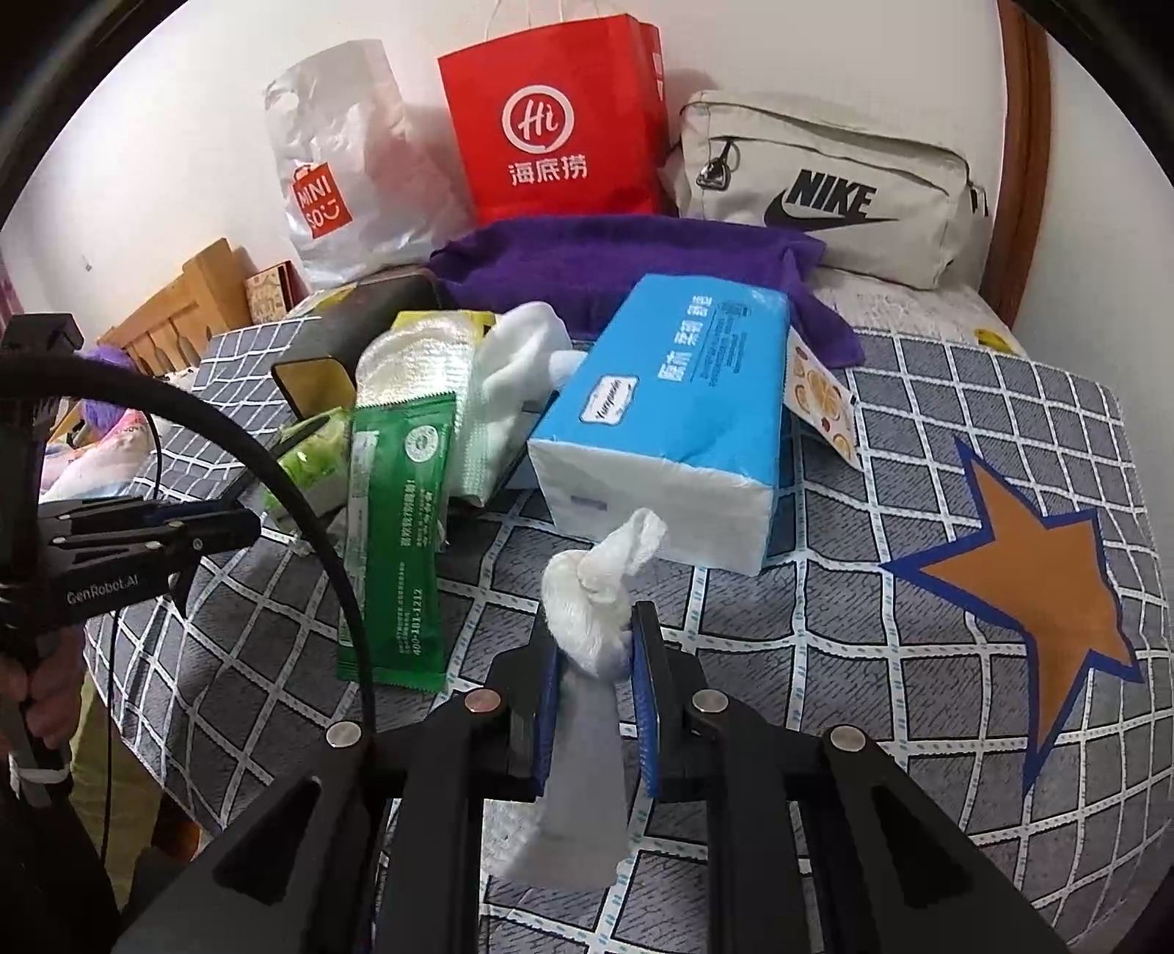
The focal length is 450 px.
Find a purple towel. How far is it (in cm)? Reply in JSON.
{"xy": [577, 263], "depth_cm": 39.8}
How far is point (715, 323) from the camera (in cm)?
19.0
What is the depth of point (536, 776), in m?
0.063
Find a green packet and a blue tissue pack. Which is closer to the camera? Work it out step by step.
Green packet: pixel (397, 442), depth ≈ 18.7 cm
Blue tissue pack: pixel (670, 415), depth ≈ 15.3 cm
Depths: 15.3 < 18.7
Closer to the camera: blue tissue pack
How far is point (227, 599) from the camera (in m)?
0.187
